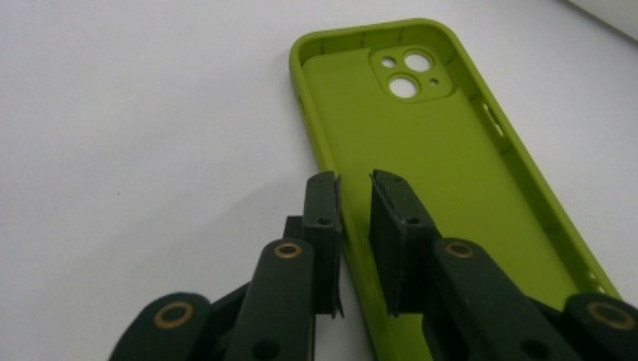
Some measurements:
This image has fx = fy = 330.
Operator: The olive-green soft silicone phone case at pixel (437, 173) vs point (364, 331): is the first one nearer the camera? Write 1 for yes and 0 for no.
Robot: 0
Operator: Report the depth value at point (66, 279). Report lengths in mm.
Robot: Roughly 103mm
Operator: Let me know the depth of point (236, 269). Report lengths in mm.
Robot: Roughly 107mm
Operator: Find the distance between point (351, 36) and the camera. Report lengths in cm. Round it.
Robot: Roughly 14cm
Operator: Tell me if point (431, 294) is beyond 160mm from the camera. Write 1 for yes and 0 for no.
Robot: 0
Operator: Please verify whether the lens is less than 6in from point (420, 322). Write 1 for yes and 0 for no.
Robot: 1
